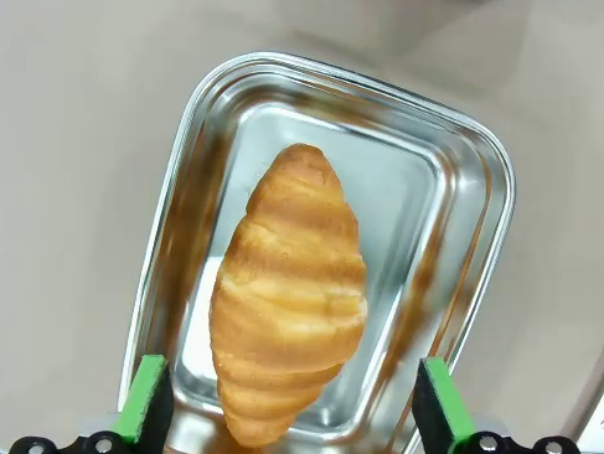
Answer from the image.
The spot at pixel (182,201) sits 6.8 inches from the camera.
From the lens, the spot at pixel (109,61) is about 7.8 inches away.
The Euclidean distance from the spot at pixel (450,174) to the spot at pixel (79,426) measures 10.3 inches.
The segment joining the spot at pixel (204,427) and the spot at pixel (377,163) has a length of 6.3 inches.
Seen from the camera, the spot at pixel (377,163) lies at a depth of 8.1 inches.
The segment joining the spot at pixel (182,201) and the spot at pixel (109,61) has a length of 3.6 inches.
